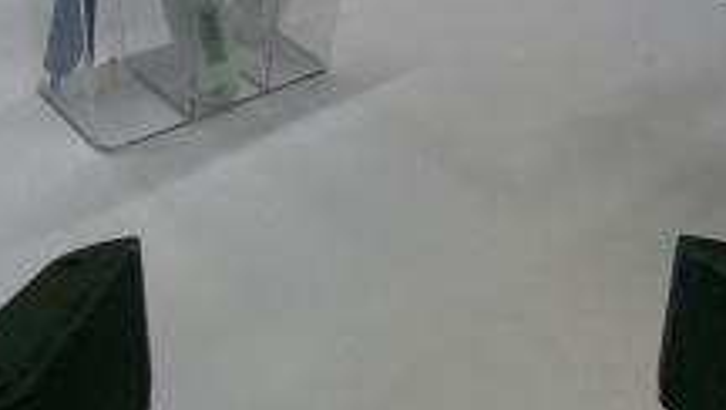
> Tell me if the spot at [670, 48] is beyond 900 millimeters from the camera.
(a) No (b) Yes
(a)
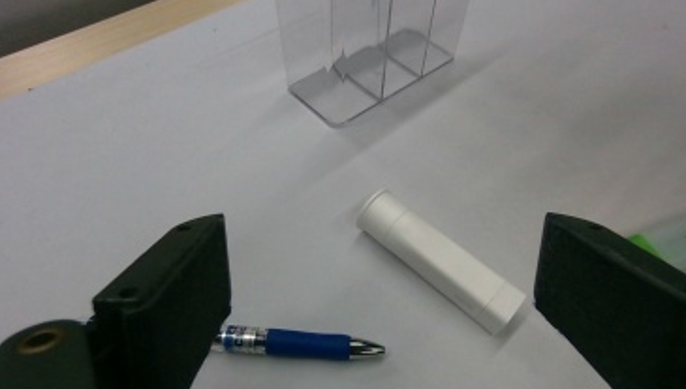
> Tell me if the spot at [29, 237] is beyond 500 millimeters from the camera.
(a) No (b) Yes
(a)
